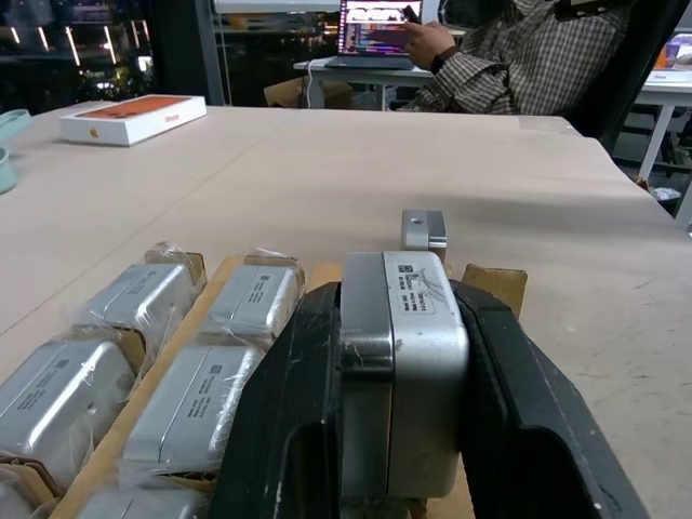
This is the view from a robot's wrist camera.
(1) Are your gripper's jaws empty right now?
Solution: No, they are holding a silver metallic object with a label on it.
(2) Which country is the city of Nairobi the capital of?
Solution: Nairobi is the capital of Kenya.
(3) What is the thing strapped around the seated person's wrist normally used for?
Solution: It looks like a watch, which is normally used for telling the time.
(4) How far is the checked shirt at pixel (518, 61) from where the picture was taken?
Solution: approximately 31.9 inches
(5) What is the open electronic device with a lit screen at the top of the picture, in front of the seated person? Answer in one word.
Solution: Laptop
